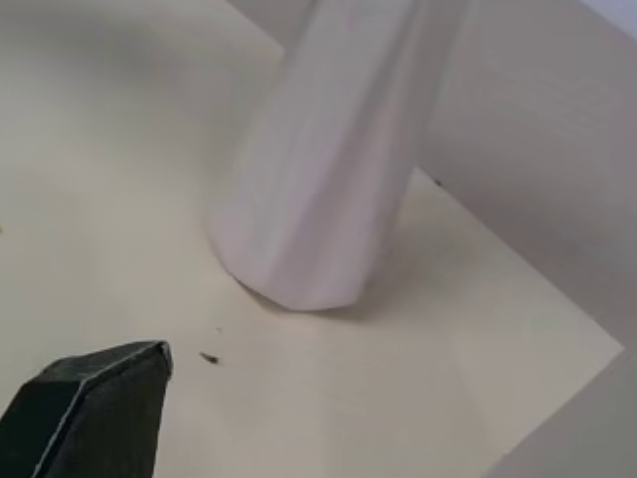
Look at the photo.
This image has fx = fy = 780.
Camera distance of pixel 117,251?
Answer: roughly 316 millimeters
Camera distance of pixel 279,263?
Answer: roughly 305 millimeters
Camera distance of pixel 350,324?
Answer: roughly 332 millimeters
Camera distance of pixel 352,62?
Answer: roughly 261 millimeters
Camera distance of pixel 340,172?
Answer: roughly 281 millimeters
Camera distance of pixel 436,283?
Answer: roughly 376 millimeters
